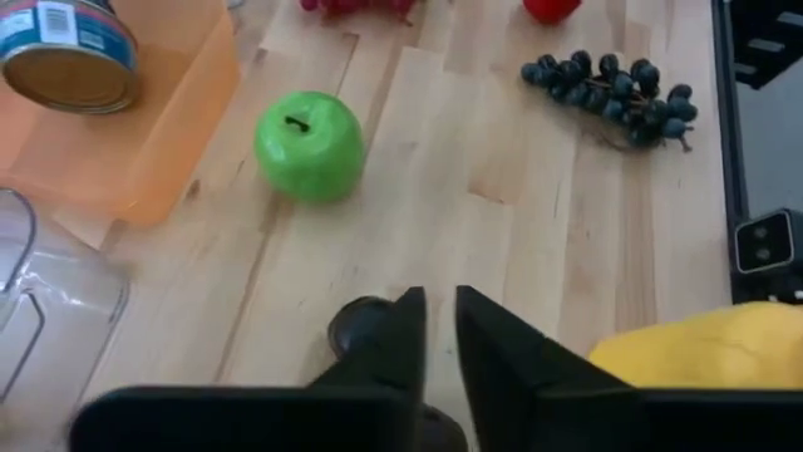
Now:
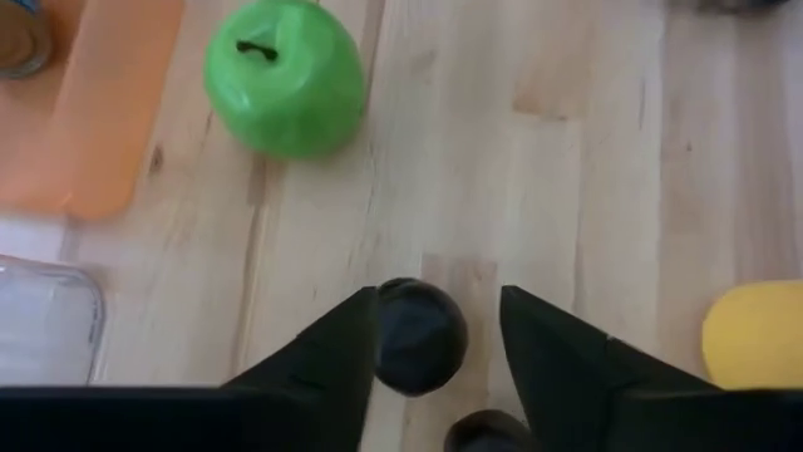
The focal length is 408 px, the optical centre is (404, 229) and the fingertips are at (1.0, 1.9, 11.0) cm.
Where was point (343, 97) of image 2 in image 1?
[349, 163]
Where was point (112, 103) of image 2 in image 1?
[176, 144]
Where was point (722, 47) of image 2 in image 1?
[612, 171]
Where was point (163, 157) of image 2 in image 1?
[200, 189]
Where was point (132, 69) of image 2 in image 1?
[195, 123]
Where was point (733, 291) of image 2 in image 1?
[610, 339]
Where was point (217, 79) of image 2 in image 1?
[264, 138]
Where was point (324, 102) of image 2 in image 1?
[336, 164]
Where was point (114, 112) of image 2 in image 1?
[176, 150]
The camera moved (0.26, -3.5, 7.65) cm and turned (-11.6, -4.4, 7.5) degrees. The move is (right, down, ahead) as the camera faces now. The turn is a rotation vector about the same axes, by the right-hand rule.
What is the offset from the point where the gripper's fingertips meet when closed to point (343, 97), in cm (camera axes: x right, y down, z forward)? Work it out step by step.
Same point in image 1: (349, 163)
Lens distortion: small
With the camera's turn undone = (349, 163) rotated by (11.6, 4.4, -7.5) degrees = (364, 82)
Shift in x = 364 - 343 = 21 px
Pixels from centre = 364 - 404 = -40 px
Depth = (focal length · move right - pixels from centre · move ahead) / shift = (408 · 0.26 - (-40) · 7.65) / 21 = (106.08 - (-306)) / 21 = 412.08 / 21 = 19.6 cm
Right of the camera = (x - centre x) · depth / focal length = (343 - 404) · 19.6 / 408 = -2.9 cm
Down from the camera = (y - centre y) · depth / focal length = (97 - 229) · 19.6 / 408 = -6.3 cm
From the fingertips = (right, down, depth) - fingertips = (-2.9, -6.3, 19.6) - (1.0, 1.9, 11.0) = (-3.9, -8.2, 8.6) cm
Would the fingertips close on that exact spot? no
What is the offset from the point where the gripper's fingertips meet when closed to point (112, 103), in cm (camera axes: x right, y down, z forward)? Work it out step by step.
Same point in image 1: (176, 144)
Lens distortion: small
With the camera's turn undone = (176, 144) rotated by (11.6, 4.4, -7.5) degrees = (190, 88)
Shift in x = 190 - 112 = 78 px
Pixels from centre = 190 - 404 = -214 px
Depth = (focal length · move right - pixels from centre · move ahead) / shift = (408 · 0.26 - (-214) · 7.65) / 78 = (106.08 - (-1637.1)) / 78 = 1743.18 / 78 = 22.3 cm
Right of the camera ≈ -16.2 cm
Down from the camera ≈ -7.0 cm
From the fingertips = (right, down, depth) - fingertips = (-16.2, -7.0, 22.3) - (1.0, 1.9, 11.0) = (-17.2, -8.9, 11.3) cm
Would the fingertips close on that exact spot? no
